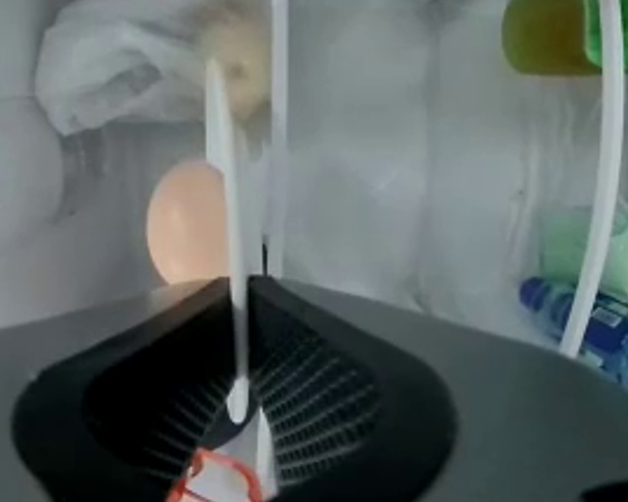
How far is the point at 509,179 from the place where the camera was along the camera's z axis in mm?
474

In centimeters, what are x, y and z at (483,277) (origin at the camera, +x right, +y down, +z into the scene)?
(24.2, 4.8, 52.3)

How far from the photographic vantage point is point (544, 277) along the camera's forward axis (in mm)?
439

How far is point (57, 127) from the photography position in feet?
0.718

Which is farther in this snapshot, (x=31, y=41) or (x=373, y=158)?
(x=373, y=158)

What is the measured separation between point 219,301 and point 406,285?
0.447 m

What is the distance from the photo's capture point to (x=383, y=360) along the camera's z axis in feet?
0.259

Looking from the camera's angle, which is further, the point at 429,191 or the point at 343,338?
the point at 429,191

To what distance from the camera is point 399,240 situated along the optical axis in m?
0.499

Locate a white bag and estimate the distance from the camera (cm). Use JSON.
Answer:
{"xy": [141, 50], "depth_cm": 21.3}

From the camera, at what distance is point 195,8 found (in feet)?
0.689

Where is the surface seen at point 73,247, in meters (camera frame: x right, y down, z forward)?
(-0.243, 0.012, 0.323)

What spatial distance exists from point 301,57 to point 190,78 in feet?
0.668

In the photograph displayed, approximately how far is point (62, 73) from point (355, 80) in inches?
13.31

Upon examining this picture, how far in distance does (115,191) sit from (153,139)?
0.269 feet

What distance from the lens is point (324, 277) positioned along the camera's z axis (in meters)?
0.511

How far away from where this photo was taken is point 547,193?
0.475 metres

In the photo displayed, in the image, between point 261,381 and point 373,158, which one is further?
point 373,158
